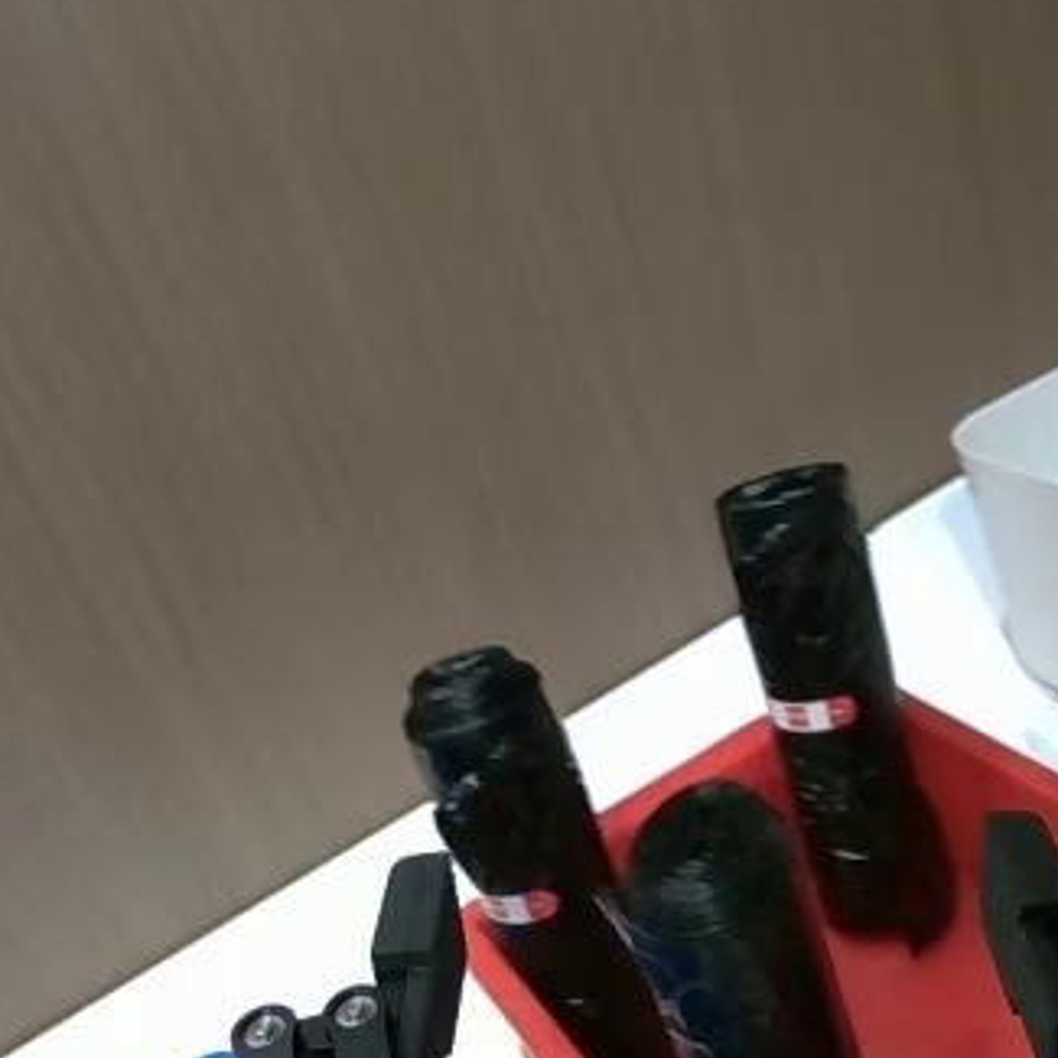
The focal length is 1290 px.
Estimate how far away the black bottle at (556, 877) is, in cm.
37.7
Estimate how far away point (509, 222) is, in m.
0.575
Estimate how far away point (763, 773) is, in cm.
45.0
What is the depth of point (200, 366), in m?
0.512
